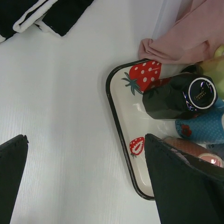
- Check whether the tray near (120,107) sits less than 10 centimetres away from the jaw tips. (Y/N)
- N
